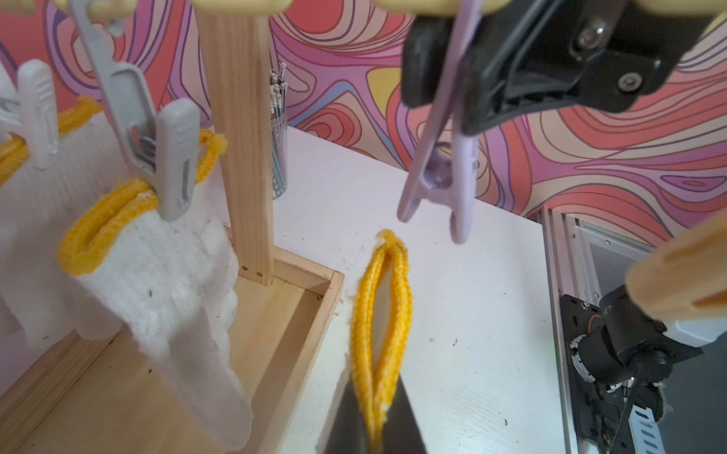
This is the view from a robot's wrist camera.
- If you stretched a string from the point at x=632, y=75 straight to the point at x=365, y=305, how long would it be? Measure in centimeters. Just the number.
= 12.4
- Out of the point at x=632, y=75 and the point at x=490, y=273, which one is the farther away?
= point at x=490, y=273
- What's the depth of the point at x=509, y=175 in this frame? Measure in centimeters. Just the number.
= 63.8
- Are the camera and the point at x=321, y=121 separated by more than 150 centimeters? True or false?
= False.
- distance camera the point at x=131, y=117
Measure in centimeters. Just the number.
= 10.4
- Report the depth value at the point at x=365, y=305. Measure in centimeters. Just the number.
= 9.6
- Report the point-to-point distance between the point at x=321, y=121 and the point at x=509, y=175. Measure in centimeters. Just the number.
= 42.9
